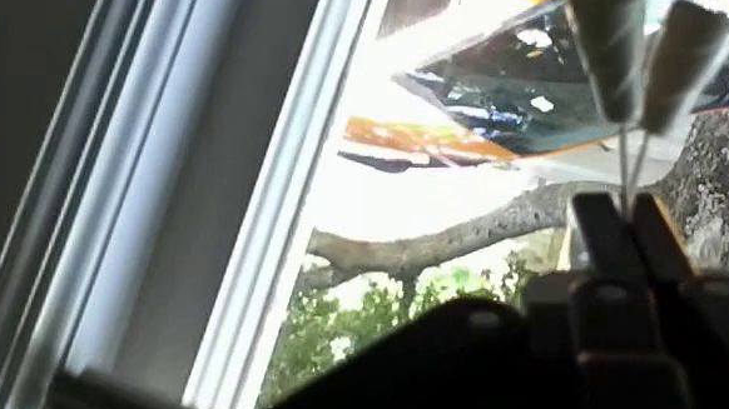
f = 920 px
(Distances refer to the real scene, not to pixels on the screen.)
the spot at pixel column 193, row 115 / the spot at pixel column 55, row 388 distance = 112 millimeters
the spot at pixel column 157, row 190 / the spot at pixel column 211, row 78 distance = 48 millimeters
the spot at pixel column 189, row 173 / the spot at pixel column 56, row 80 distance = 61 millimeters
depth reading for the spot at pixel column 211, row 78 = 365 millimeters
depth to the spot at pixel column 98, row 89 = 356 millimeters
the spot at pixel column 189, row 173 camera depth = 363 millimeters
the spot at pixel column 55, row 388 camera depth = 356 millimeters
